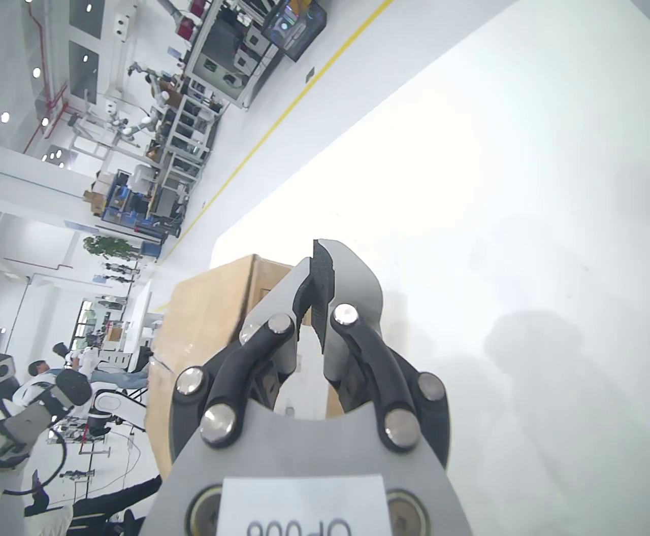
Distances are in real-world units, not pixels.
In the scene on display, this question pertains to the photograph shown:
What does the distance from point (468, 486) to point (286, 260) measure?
1.271ft

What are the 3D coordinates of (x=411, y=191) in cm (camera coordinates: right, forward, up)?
(11.4, 28.6, 8.2)

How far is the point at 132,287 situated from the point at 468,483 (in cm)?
695.8

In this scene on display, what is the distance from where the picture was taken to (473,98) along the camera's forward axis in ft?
0.816

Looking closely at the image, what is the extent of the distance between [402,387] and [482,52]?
36.8cm

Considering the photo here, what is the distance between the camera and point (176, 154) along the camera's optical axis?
421.9 centimetres

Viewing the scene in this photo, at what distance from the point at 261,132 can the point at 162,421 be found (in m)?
2.861

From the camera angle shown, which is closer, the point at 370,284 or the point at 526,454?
the point at 370,284

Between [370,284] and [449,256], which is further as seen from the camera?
[449,256]

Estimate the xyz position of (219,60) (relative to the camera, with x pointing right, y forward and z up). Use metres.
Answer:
(-1.183, 2.849, 2.468)

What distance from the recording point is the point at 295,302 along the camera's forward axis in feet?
0.312

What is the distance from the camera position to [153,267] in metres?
5.499

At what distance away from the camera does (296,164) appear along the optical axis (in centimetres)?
184.6

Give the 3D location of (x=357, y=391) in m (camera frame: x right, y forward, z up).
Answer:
(0.013, 0.078, -0.043)

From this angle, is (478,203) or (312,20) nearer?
(478,203)

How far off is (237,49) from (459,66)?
3.375m

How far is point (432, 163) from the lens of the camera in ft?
0.894

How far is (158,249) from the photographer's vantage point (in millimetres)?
5430

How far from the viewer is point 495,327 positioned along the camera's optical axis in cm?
18.8

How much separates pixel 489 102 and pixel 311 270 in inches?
10.86

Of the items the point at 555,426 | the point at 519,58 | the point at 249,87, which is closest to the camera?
the point at 555,426

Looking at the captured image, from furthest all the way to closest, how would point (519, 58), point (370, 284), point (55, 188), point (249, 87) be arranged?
point (55, 188)
point (249, 87)
point (519, 58)
point (370, 284)

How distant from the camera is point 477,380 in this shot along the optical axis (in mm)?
188
